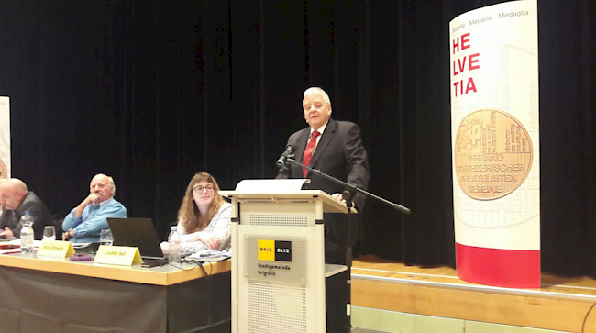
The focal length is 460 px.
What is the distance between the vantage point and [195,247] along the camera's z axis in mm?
2717

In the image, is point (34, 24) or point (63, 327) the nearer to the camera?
point (63, 327)

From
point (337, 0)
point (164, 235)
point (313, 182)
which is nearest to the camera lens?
point (313, 182)

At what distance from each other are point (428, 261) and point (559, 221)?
104 centimetres

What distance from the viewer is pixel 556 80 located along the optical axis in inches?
137

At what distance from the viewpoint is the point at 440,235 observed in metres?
3.93

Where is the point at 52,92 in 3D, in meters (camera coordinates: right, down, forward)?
(-3.25, -0.98, 6.16)

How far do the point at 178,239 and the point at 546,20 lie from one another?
3121mm

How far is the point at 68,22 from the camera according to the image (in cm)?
612

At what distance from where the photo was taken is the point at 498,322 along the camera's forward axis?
9.43ft

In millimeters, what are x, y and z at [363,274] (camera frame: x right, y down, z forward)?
(496, 819, 3520)

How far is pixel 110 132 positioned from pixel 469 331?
190 inches

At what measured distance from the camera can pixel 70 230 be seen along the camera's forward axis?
380 centimetres

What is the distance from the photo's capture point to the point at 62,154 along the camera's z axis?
6.16 metres

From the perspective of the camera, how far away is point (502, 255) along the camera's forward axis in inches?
113

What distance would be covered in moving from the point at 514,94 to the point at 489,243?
0.94 m

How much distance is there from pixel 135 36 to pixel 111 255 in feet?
14.4

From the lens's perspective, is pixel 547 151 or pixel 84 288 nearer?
pixel 84 288

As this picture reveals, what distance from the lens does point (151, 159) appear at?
580cm

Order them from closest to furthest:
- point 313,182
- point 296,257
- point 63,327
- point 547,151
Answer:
point 296,257 → point 63,327 → point 313,182 → point 547,151

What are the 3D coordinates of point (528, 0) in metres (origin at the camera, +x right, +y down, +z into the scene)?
(1.40, -1.01, 2.82)

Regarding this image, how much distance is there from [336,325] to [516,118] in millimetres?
1708

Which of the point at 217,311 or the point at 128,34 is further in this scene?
the point at 128,34
